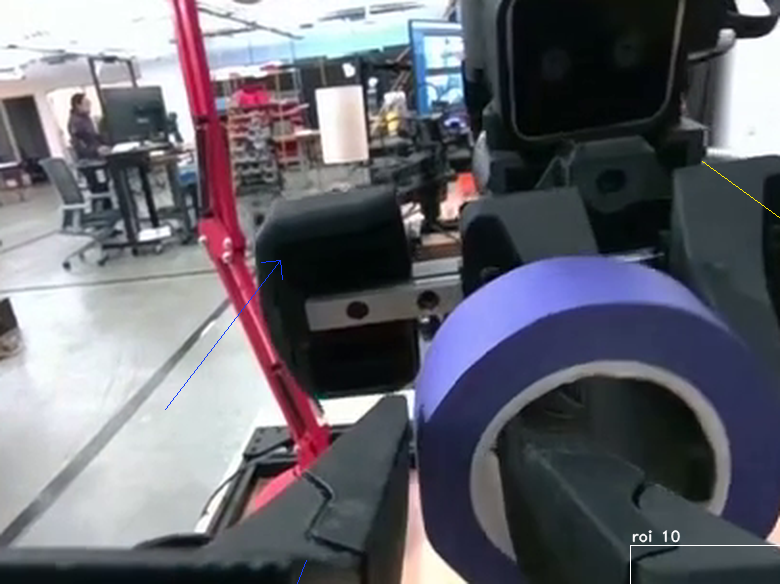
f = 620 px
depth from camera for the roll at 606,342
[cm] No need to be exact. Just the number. 9
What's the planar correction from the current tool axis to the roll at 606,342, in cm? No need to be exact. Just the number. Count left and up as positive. -2, +2
